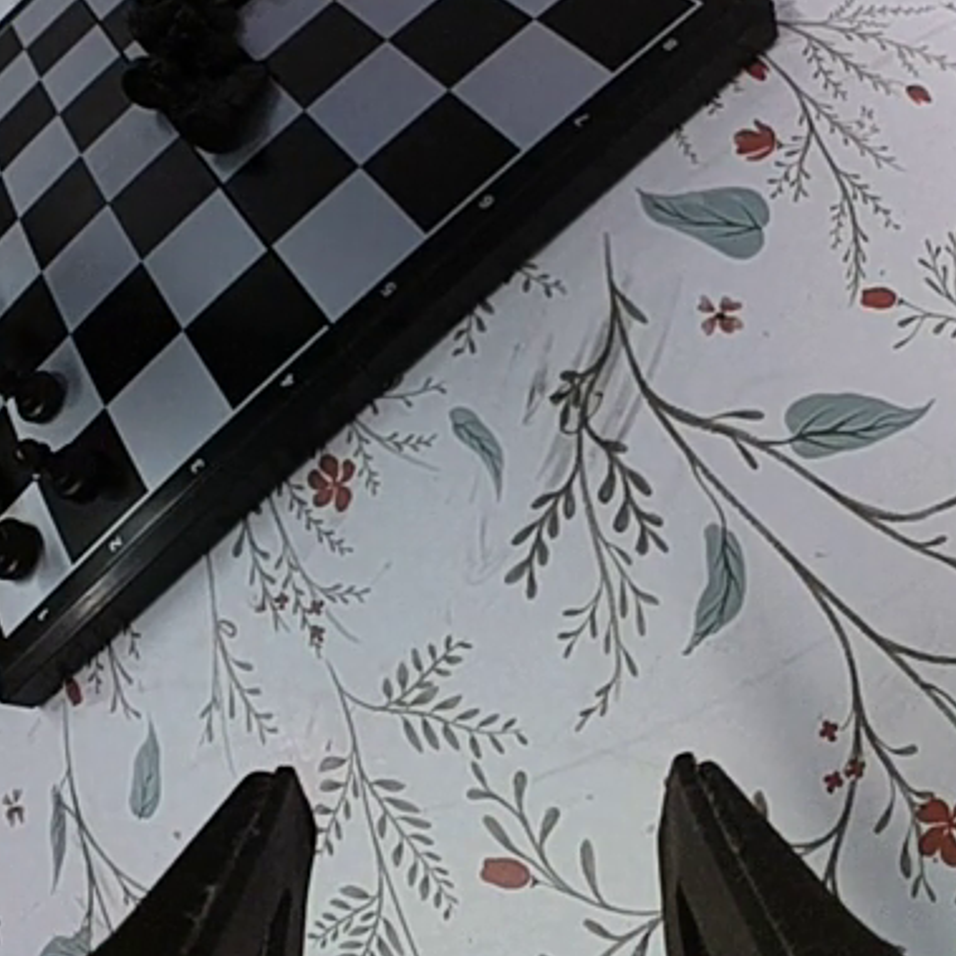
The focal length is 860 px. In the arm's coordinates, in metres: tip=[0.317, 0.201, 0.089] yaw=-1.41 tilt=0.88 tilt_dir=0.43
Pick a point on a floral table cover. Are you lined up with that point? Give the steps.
Floral table cover: pixel (843, 475)
Going straight down, the gripper lands at: (601, 761)
Offset right in the picture ≈ 0.057 m
Offset up in the picture ≈ 0.056 m
Picture right, in the arm's axes = (cos(yaw), sin(yaw)) = (cos(-1.41), sin(-1.41)) = (0.160, -0.987)
Picture up, in the arm's axes = (-sin(yaw), cos(yaw)) = (0.987, 0.160)
Move = offset right × picture right + offset up × picture up = 0.057 × (0.160, -0.987) + 0.056 × (0.987, 0.160) = (0.064, -0.047) m
Goal = tip + move = (0.317, 0.201) + (0.064, -0.047) = (0.381, 0.154) m
Length of the move = √(0.064² + (-0.047)²) = 0.079 m
Lined up (within 0.02 m)? 0.079 ≥ 0.02, so no
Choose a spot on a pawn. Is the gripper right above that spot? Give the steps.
Pawn: pixel (36, 392)
Going straight down, the gripper lands at: (601, 761)
Offset right in the picture ≈ -0.151 m
Offset up in the picture ≈ 0.095 m
Picture right, in the arm's axes = (cos(yaw), sin(yaw)) = (cos(-1.41), sin(-1.41)) = (0.160, -0.987)
Picture up, in the arm's axes = (-sin(yaw), cos(yaw)) = (0.987, 0.160)
Move = offset right × picture right + offset up × picture up = -0.151 × (0.160, -0.987) + 0.095 × (0.987, 0.160) = (0.070, 0.164) m
Goal = tip + move = (0.317, 0.201) + (0.070, 0.164) = (0.387, 0.365) m
Length of the move = √(0.070² + 0.164²) = 0.178 m
Lined up (within 0.02 m)? 0.178 ≥ 0.02, so no
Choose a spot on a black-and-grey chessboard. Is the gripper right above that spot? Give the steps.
Black-and-grey chessboard: pixel (478, 44)
Going straight down, the gripper lands at: (601, 761)
Offset right in the picture ≈ -0.017 m
Offset up in the picture ≈ 0.182 m
Picture right, in the arm's axes = (cos(yaw), sin(yaw)) = (cos(-1.41), sin(-1.41)) = (0.160, -0.987)
Picture up, in the arm's axes = (-sin(yaw), cos(yaw)) = (0.987, 0.160)
Move = offset right × picture right + offset up × picture up = -0.017 × (0.160, -0.987) + 0.182 × (0.987, 0.160) = (0.177, 0.046) m
Goal = tip + move = (0.317, 0.201) + (0.177, 0.046) = (0.494, 0.247) m
Length of the move = √(0.177² + 0.046²) = 0.183 m
Lined up (within 0.02 m)? 0.183 ≥ 0.02, so no
